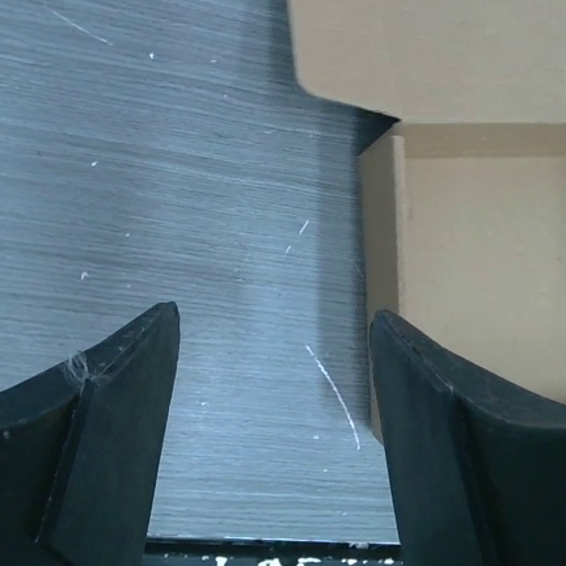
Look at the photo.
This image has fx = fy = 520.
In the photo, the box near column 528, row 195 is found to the right of the gripper.
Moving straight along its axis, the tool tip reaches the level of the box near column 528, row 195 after 0.18 m.
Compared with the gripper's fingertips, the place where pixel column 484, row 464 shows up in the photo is lower.
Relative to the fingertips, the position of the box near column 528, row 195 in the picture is higher.
